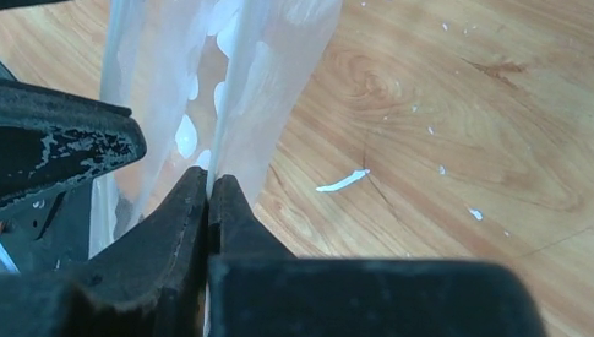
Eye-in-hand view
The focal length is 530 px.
Looking at the spot at [115, 270] and the spot at [80, 9], the camera sits closer to the spot at [115, 270].
distance from the spot at [511, 184] to the spot at [80, 9] is roughly 35.9 centimeters
The spot at [552, 145] lies at a distance from the spot at [436, 156] of about 5.2 centimeters.
